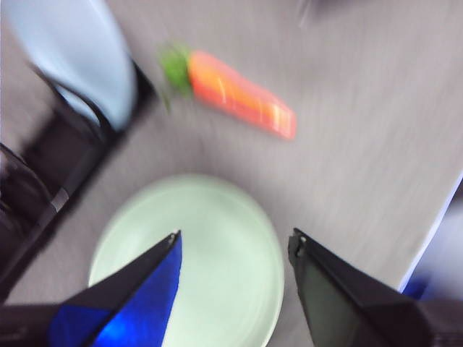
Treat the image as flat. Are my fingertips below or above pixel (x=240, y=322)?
In the image, the fingertips are above pixel (x=240, y=322).
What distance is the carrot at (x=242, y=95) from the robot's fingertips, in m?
Roughly 0.284 m.
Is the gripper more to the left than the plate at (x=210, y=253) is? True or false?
False
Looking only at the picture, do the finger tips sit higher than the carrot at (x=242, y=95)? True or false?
False.
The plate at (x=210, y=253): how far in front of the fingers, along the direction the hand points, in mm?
The plate at (x=210, y=253): 174 mm.
